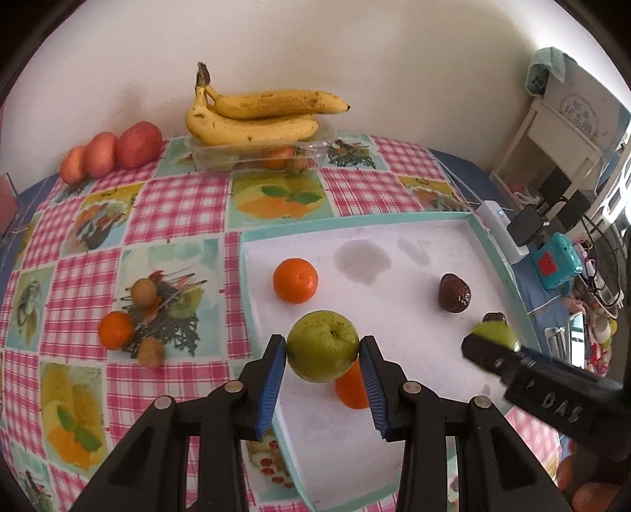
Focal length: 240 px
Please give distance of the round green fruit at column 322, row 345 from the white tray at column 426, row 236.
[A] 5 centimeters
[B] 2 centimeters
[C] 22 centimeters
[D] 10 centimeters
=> [C]
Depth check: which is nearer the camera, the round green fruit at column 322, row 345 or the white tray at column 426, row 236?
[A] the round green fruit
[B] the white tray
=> [A]
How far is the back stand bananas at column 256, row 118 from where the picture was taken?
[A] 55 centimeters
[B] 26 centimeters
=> [B]
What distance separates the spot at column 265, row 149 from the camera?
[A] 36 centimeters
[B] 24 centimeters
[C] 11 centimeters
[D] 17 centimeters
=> [B]
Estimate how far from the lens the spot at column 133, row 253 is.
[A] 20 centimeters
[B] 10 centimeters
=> [A]
